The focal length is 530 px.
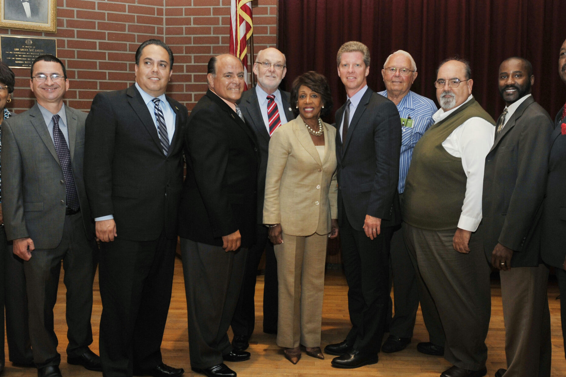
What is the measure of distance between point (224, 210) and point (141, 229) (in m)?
0.42

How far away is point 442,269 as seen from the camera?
2875 millimetres

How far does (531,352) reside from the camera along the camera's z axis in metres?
2.47

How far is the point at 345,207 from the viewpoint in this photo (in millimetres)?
2990

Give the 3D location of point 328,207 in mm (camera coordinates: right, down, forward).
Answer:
(265, 107, 3083)

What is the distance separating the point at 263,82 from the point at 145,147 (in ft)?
3.76

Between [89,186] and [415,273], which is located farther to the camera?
[415,273]

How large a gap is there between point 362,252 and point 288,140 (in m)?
0.76

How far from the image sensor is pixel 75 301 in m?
3.00

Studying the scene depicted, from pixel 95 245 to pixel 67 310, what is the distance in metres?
0.41

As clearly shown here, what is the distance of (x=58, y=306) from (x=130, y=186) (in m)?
2.06

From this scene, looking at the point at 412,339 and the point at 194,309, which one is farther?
the point at 412,339

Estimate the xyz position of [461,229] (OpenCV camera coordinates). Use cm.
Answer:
(92, 21, 273)

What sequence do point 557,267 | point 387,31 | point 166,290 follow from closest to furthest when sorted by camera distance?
point 557,267
point 166,290
point 387,31

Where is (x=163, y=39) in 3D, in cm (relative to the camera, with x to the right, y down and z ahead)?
(-131, -164, 586)

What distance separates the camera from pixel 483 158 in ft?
8.71

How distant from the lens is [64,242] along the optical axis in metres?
2.84

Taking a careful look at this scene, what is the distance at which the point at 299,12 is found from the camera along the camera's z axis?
5.66 meters

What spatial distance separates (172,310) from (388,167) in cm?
212

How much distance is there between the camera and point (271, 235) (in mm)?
3013

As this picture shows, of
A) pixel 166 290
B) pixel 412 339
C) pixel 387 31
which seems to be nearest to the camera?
pixel 166 290

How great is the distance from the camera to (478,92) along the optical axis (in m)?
5.55

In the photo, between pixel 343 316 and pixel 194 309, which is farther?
pixel 343 316
